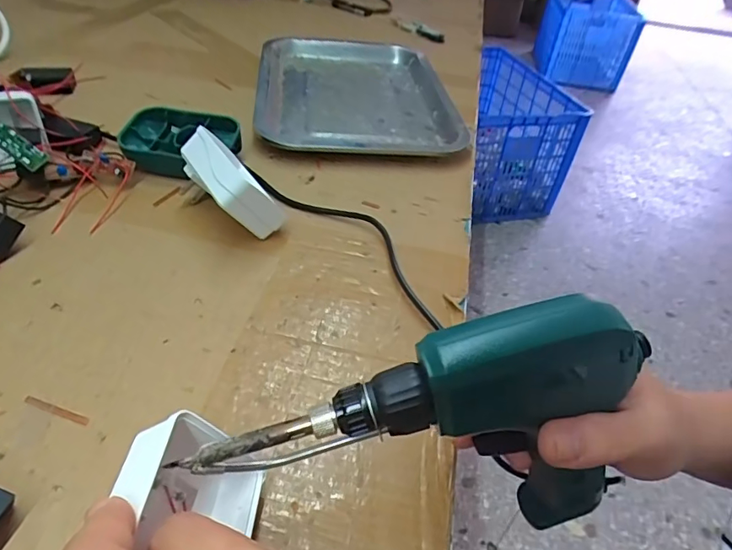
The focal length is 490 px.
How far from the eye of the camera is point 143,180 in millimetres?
411

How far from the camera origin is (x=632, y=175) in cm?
246.7

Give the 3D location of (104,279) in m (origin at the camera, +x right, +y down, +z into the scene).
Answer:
(-0.170, 0.003, 0.321)

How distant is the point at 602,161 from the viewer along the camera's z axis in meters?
2.561

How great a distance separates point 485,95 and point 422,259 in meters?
2.311

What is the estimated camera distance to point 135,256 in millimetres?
340

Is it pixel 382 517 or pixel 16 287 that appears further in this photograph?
pixel 16 287

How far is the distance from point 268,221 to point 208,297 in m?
0.071

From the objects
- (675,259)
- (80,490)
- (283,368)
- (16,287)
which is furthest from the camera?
(675,259)

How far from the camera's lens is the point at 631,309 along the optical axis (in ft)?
5.223

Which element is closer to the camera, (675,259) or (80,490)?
(80,490)

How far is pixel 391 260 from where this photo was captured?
0.358 m

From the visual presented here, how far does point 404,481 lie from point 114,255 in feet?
0.798

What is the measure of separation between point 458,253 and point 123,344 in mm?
234

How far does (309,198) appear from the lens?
0.412 meters

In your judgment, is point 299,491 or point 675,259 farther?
point 675,259

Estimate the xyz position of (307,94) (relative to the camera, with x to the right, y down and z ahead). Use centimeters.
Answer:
(-6.7, -20.6, 56.6)

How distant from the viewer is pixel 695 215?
215.5cm

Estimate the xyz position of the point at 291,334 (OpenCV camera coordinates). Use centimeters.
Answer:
(-4.5, 3.6, 29.9)

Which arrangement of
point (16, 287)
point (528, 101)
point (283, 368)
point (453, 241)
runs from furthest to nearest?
1. point (528, 101)
2. point (453, 241)
3. point (16, 287)
4. point (283, 368)

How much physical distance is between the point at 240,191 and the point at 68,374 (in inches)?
5.72

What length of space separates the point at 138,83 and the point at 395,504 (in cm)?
54.3

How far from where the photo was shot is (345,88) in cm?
59.3
